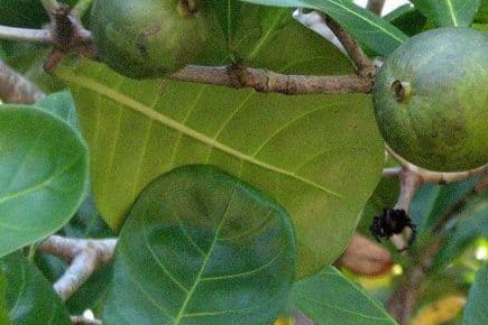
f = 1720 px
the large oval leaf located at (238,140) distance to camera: 75.0 centimetres
